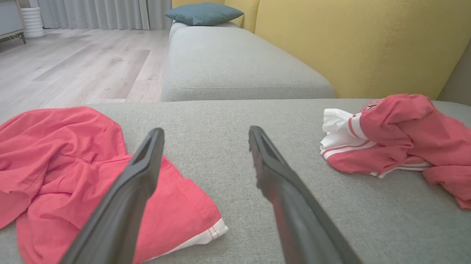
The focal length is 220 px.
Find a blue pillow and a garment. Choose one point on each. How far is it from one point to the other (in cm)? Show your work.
Blue pillow: at (206, 13), depth ~ 160.1 cm
Garment: at (35, 178), depth ~ 21.7 cm
Gap in the image plane ~ 84.5 cm
Depth gap = 160.1 - 21.7 = 138.4 cm
Distance = sqrt(gap in the image plane**2 + depth gap**2) = sqrt(84.5**2 + 138.4**2) = 162.2 cm
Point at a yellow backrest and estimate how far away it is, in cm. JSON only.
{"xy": [376, 27], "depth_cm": 58.2}
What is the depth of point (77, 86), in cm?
142.6
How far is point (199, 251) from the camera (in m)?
0.191
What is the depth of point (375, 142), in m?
0.248
